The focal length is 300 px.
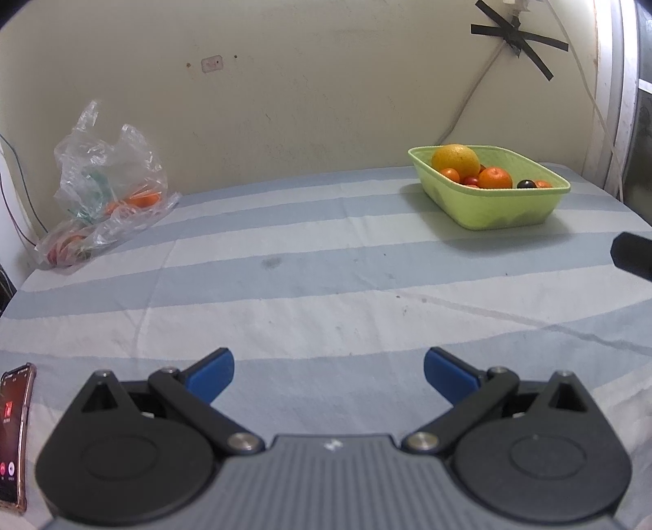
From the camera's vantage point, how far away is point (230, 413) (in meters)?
0.175

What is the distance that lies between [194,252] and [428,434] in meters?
0.325

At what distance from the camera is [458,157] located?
0.330m

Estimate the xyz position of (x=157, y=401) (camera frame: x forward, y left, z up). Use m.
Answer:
(0.079, 0.056, -0.039)

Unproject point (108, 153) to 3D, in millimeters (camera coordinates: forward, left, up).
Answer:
(379, 383, 216)

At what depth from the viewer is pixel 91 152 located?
0.362 metres

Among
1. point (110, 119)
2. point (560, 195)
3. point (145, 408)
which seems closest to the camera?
point (145, 408)

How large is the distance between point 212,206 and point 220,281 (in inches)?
7.88

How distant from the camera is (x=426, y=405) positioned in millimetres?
166

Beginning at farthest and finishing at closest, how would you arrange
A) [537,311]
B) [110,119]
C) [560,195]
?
[110,119], [560,195], [537,311]

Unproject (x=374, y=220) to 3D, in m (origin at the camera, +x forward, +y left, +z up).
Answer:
(0.332, -0.046, 0.066)

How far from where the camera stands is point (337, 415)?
169mm

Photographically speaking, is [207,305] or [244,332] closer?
[244,332]

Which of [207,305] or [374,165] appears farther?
[374,165]

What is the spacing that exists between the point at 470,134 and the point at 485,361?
44.3 cm

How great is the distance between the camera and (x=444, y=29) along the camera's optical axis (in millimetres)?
335

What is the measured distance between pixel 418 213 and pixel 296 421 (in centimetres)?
26.5

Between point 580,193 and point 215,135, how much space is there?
62.1 cm

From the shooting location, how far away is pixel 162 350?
0.217m

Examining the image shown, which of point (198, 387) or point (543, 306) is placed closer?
point (198, 387)

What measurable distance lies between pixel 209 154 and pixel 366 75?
0.941ft

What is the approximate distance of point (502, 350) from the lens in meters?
0.186

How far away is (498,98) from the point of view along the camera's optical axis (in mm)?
410
